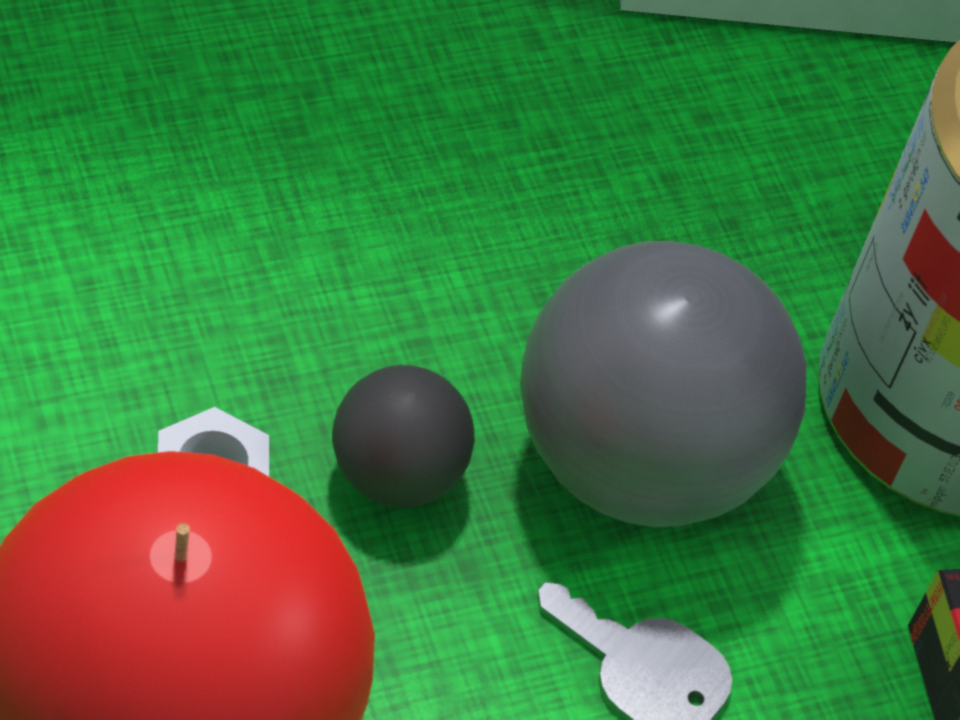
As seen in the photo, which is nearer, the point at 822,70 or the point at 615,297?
the point at 615,297

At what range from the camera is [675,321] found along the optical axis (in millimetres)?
564

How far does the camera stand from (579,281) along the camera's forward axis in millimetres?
582

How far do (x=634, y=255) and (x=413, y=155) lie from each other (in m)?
0.11

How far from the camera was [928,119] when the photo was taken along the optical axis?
0.56 m

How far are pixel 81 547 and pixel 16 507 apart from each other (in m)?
0.09

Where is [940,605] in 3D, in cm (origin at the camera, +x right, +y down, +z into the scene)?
(10.5, 5.6, 58.2)

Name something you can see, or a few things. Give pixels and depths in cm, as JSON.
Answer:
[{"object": "key", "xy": [645, 662], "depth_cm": 58.5}]

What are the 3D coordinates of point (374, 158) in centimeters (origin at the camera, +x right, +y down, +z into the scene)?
(-2.8, -5.3, 66.6)

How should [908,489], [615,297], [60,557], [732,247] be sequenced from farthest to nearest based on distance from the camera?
[732,247]
[908,489]
[615,297]
[60,557]

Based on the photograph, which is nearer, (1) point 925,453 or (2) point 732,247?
(1) point 925,453

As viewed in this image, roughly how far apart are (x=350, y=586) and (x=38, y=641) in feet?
0.21

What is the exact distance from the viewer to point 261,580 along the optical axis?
500mm

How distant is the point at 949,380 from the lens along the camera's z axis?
584mm

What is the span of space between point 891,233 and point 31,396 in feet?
0.68

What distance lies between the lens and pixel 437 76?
686mm

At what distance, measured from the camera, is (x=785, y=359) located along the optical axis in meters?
0.57

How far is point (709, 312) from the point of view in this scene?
1.858ft
